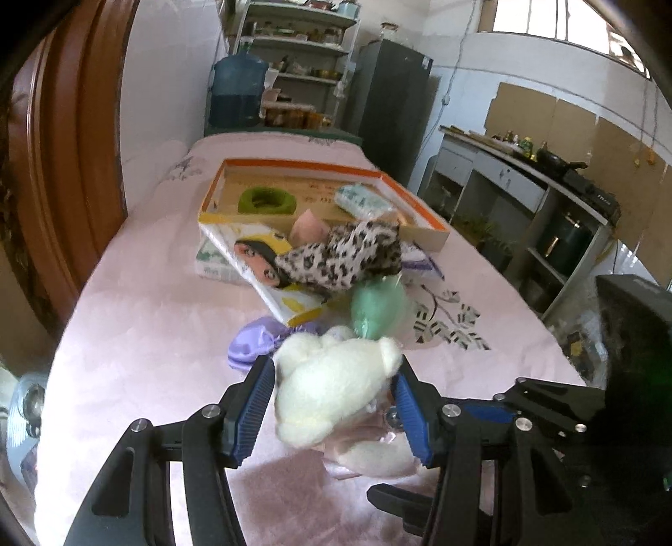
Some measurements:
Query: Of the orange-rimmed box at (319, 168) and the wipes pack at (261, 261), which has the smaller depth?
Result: the wipes pack
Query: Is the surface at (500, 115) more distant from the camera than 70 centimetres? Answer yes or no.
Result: yes
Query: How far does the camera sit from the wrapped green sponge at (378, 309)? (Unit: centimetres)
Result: 17.0 centimetres
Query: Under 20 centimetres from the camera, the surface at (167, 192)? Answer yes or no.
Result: no
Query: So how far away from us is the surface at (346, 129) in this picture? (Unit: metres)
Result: 2.127 metres
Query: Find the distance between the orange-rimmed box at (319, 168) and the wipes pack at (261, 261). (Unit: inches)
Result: 12.9 inches
